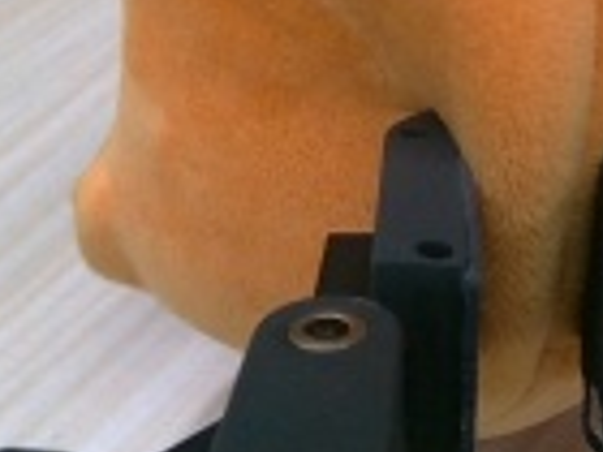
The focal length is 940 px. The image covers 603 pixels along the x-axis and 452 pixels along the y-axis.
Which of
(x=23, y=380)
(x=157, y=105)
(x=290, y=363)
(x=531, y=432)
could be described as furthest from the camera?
(x=23, y=380)

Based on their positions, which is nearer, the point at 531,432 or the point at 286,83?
the point at 286,83

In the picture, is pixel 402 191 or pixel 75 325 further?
pixel 75 325

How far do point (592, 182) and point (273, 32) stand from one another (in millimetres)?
38

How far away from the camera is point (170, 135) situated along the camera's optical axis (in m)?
0.120

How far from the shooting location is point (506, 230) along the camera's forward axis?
3.68 inches

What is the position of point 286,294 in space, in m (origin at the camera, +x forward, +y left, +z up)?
(0.118, 0.001, -0.008)

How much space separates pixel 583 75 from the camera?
8.7 centimetres

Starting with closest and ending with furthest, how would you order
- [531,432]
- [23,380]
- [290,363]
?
[290,363] → [531,432] → [23,380]

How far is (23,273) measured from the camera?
0.213 m

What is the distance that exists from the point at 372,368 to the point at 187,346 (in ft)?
0.416

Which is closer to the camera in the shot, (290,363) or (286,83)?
(290,363)

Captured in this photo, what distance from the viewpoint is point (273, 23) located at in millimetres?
103

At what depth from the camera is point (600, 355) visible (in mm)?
92

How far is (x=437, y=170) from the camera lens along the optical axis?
0.295ft

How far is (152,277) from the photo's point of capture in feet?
0.474

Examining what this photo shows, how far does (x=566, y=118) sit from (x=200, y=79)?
0.045 metres

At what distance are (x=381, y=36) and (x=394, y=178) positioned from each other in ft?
0.052

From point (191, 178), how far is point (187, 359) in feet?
0.249

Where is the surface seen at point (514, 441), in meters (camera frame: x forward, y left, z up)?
(0.161, -0.037, -0.037)

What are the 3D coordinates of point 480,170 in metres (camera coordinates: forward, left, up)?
(0.092, -0.018, 0.006)

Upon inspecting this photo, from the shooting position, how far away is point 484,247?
94 mm
